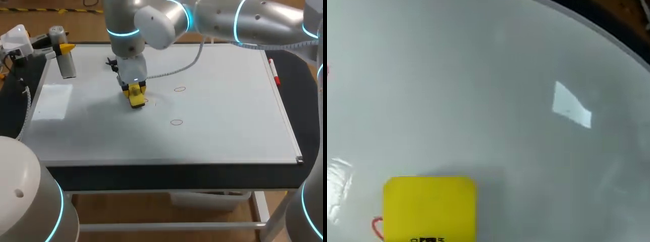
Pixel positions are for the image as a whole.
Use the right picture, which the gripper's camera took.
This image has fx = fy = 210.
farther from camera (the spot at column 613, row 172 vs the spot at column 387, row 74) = The spot at column 613, row 172.
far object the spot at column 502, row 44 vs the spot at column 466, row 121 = The spot at column 502, row 44.
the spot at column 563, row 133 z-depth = 17.3 centimetres.
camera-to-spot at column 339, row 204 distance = 11.8 centimetres.
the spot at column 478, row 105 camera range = 16.0 centimetres.
